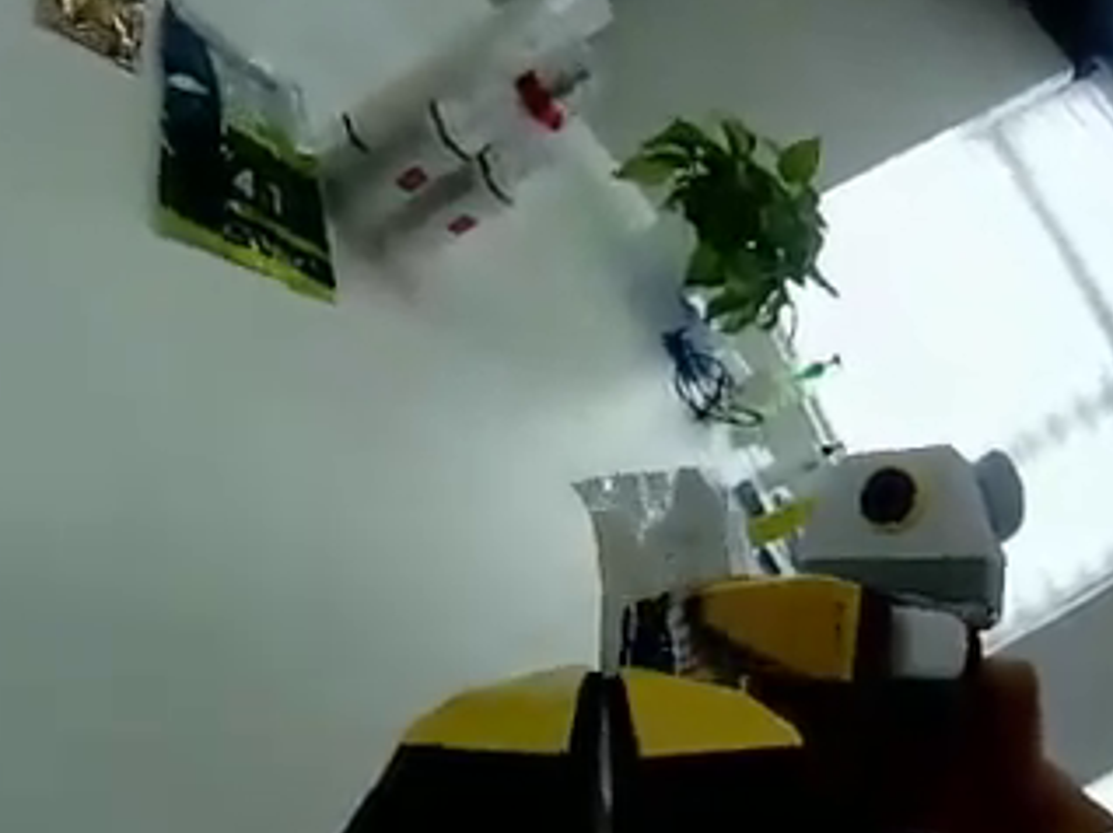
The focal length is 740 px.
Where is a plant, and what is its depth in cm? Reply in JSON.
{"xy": [743, 190], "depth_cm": 116.0}
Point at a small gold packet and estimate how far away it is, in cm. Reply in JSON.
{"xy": [89, 5], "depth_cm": 24.7}
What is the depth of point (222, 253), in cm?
27.9
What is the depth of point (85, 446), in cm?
17.8
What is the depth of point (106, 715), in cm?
14.1
